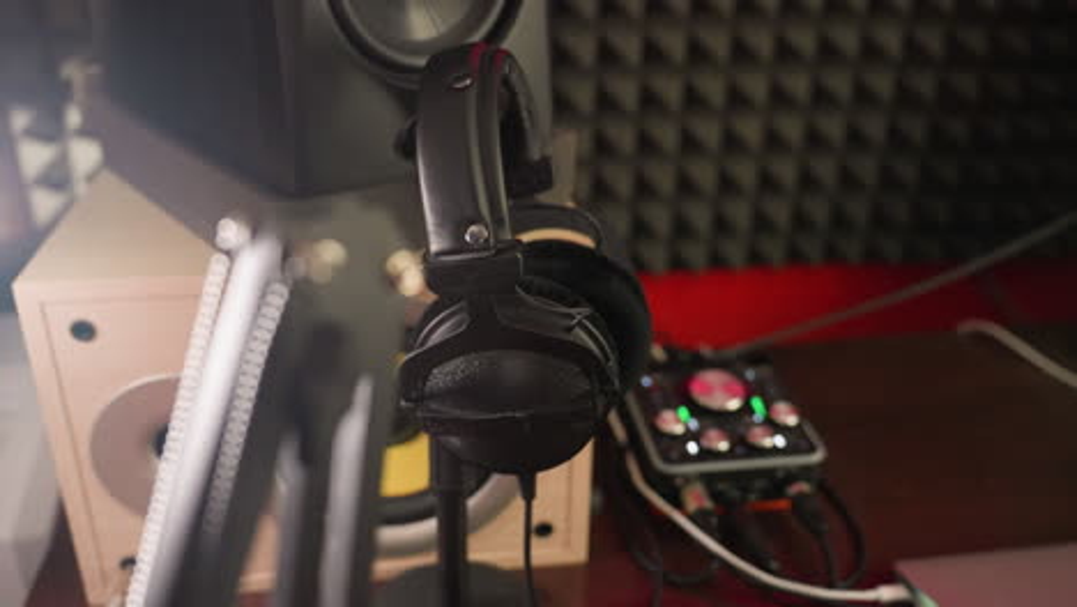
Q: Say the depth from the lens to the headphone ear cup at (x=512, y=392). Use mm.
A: 695 mm.
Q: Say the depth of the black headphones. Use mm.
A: 684 mm.
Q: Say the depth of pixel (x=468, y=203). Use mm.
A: 671 mm.
